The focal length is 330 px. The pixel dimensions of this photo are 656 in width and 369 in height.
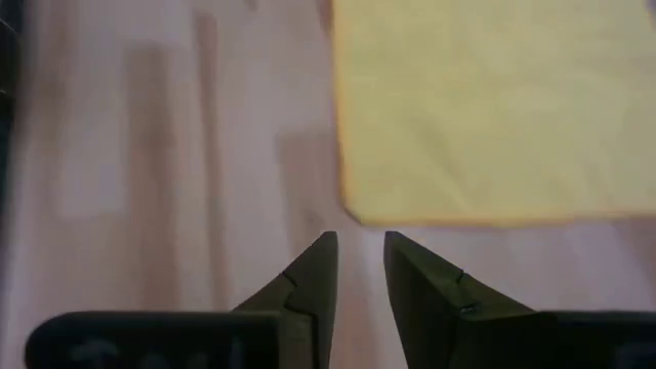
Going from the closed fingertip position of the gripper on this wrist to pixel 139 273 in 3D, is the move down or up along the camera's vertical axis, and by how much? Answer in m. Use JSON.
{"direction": "down", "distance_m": 0.026}

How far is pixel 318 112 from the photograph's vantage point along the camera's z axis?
21.6cm

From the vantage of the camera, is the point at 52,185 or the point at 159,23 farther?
the point at 159,23

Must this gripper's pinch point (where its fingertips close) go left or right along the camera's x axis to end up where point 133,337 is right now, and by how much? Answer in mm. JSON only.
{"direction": "left", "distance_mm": 32}

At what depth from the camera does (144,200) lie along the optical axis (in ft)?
0.594

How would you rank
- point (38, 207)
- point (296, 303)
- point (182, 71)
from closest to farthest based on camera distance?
1. point (296, 303)
2. point (38, 207)
3. point (182, 71)

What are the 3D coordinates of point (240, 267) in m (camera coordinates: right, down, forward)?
(-0.047, 0.043, 0.177)

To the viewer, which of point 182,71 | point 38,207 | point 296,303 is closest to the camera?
point 296,303

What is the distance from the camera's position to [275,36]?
0.754 ft

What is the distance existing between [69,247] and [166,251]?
47 millimetres

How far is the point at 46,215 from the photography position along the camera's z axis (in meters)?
0.170

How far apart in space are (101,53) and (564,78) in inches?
13.01

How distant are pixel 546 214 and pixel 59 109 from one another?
0.306m

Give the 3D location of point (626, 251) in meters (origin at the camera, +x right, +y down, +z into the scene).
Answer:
(0.198, 0.043, 0.219)

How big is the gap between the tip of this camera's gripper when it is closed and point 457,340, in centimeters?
5.2

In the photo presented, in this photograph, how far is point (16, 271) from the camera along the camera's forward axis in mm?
160

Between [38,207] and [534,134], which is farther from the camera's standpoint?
[534,134]

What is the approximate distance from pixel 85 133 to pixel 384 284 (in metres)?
0.190

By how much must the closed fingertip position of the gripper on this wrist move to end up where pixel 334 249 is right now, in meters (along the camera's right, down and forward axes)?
(-0.009, -0.001, -0.018)

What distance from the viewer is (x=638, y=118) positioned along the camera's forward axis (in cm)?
25.8

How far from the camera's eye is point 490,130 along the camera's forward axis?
23.2 cm

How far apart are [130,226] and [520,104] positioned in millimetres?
269

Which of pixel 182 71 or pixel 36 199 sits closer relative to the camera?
pixel 36 199

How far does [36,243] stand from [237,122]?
12.0cm

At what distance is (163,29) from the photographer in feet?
0.714

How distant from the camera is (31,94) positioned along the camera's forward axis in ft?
0.622

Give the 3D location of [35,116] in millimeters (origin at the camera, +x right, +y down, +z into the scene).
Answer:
(-166, -39, 186)
